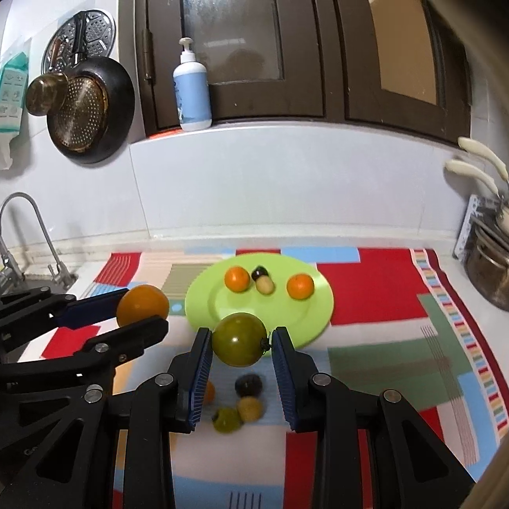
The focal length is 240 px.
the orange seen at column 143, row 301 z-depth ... 0.142 m
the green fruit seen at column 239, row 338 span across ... 0.027 m
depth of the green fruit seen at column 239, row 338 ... 0.106 m
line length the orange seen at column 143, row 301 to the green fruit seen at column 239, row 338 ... 0.072 m
